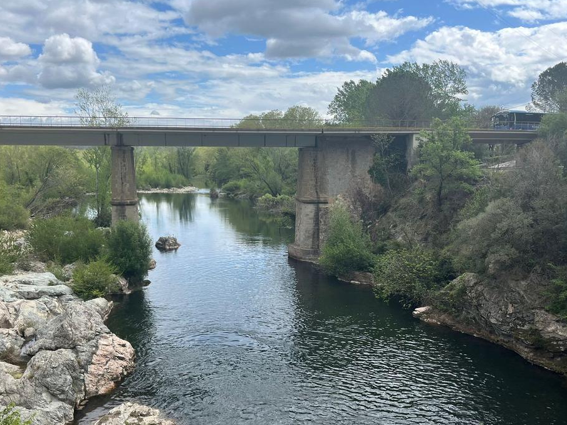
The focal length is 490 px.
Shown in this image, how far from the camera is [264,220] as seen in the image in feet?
253

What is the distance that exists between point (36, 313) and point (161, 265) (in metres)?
19.7

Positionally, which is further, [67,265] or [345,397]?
[67,265]

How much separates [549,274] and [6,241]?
39.1 metres

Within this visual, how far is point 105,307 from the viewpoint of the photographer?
34187 millimetres

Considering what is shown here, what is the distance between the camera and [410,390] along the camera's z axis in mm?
23603

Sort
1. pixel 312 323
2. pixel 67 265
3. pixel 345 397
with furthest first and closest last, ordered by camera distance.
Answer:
pixel 67 265, pixel 312 323, pixel 345 397

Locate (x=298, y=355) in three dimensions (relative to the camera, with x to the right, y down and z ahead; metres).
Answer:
(0.85, 8.14, 27.66)

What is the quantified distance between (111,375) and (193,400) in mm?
4755

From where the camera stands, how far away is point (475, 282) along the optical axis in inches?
1250

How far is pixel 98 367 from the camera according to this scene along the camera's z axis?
24.0m

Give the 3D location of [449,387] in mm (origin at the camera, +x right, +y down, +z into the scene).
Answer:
(8174, 8617, 23989)

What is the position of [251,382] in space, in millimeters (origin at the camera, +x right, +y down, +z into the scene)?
(-1610, 8585, 24343)

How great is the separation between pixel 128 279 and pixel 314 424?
2466 centimetres

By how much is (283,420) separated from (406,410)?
5.59m

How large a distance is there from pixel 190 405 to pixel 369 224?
109 feet

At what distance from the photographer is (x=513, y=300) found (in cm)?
2929

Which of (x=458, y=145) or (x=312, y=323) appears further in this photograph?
(x=458, y=145)

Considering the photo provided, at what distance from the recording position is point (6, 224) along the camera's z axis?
54002mm

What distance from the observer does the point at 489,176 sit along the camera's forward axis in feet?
141

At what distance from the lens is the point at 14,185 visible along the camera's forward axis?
226 ft

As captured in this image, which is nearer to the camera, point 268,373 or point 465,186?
point 268,373

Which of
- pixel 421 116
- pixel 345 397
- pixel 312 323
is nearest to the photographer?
pixel 345 397
